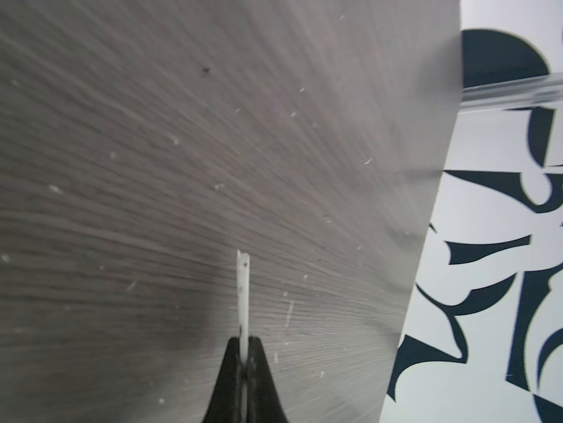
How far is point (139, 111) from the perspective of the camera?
70mm

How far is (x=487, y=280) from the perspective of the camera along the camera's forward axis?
47.3 cm

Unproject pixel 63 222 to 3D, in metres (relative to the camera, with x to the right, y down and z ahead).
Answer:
(-0.061, 0.003, 0.057)

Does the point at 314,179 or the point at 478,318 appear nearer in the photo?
the point at 314,179

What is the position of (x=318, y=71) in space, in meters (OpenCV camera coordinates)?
(0.020, -0.076, 0.142)

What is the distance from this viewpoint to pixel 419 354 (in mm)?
483

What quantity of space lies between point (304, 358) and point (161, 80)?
0.189m

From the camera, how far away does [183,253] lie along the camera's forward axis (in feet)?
0.291

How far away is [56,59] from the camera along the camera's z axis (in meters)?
0.052

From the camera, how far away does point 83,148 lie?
0.194ft

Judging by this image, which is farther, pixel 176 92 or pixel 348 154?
pixel 348 154

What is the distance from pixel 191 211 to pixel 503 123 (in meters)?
0.664

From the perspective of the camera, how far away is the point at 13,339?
0.170 ft

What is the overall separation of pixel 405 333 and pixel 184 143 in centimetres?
56.0

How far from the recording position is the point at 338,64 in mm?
158

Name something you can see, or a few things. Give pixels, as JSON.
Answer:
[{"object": "thin white strip", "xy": [242, 293]}]

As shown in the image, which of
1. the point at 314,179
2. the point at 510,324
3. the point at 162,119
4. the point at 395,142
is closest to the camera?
the point at 162,119

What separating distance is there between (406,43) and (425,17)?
0.206 ft
